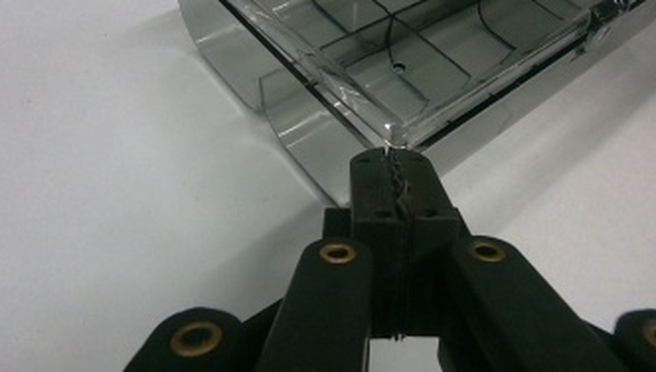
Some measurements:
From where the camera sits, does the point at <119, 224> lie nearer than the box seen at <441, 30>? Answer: Yes
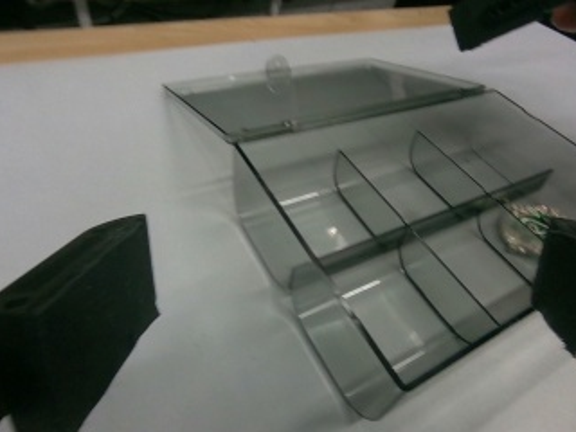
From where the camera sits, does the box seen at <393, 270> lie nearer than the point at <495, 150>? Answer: Yes
